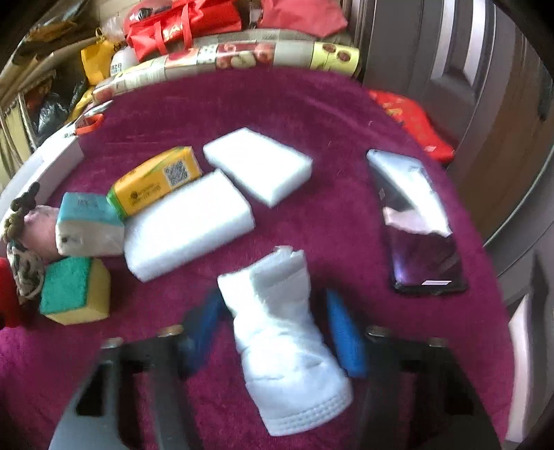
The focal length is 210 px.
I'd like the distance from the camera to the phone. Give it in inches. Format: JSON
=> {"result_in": 5.6}
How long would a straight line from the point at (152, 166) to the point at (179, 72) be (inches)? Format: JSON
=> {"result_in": 21.5}
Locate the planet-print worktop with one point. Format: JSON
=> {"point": null}
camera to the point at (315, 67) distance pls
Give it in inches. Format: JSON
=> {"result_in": 17.6}
